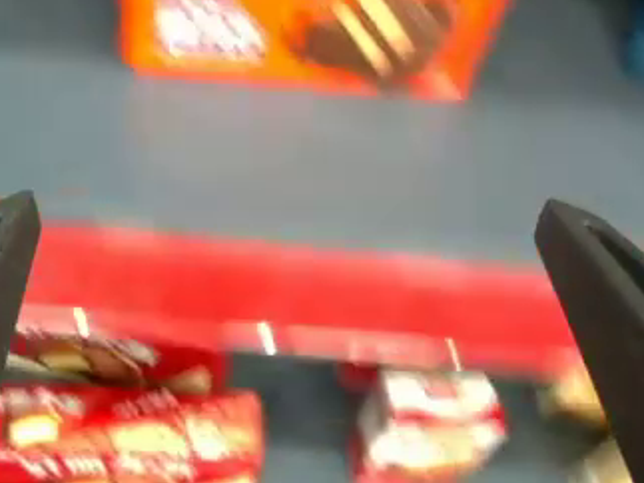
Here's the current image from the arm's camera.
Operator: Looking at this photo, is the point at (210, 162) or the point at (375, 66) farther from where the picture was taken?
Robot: the point at (375, 66)
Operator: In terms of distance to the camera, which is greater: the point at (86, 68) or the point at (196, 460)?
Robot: the point at (196, 460)
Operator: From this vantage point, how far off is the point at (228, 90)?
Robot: 12.4 inches
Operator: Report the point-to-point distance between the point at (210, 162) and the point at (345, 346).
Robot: 4.0 inches
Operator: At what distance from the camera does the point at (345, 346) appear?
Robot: 11.6 inches
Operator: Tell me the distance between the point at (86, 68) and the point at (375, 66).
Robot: 5.7 inches
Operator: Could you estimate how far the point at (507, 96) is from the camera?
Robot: 14.4 inches
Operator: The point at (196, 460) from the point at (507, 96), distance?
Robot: 13.4 inches
